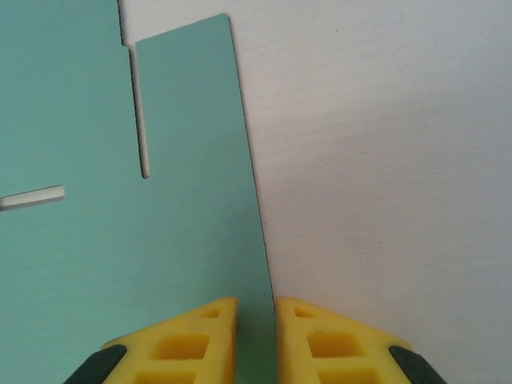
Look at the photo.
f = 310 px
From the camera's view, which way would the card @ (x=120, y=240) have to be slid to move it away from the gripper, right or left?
Left
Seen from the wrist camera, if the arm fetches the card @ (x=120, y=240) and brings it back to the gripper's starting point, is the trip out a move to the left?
Yes
